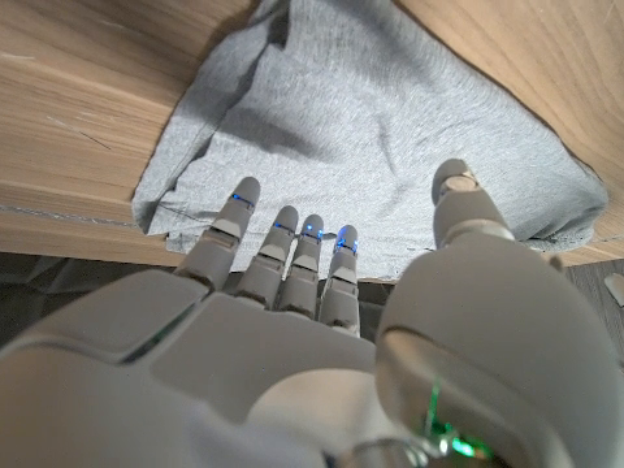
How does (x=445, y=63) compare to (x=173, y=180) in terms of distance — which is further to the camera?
(x=173, y=180)

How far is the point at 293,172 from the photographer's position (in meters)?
0.239

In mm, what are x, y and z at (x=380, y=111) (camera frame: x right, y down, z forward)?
(41, -67, 171)

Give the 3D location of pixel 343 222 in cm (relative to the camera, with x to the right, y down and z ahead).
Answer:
(3.9, -1.2, 34.7)

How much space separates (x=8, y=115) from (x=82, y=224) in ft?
0.764

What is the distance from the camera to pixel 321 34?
13.1 cm

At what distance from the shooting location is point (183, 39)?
0.140 metres

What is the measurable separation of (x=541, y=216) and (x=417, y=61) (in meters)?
0.279

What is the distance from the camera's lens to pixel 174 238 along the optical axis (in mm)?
409

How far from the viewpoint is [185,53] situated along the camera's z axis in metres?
0.147

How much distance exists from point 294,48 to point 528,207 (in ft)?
0.967

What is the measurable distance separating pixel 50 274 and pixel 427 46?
2.263ft

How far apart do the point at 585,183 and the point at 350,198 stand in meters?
0.208

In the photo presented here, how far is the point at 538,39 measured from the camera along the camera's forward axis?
135mm

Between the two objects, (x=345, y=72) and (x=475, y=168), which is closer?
(x=345, y=72)

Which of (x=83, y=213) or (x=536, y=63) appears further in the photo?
(x=83, y=213)

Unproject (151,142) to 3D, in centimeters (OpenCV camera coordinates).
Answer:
(-11.6, -6.2, 21.6)

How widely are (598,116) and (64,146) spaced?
0.372 metres

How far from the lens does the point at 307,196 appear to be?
0.928 ft

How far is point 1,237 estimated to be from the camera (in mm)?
443

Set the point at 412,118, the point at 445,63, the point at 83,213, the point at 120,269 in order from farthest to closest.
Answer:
1. the point at 120,269
2. the point at 83,213
3. the point at 412,118
4. the point at 445,63

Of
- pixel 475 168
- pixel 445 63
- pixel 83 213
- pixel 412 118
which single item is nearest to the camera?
pixel 445 63

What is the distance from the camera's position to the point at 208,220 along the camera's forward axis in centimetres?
32.0
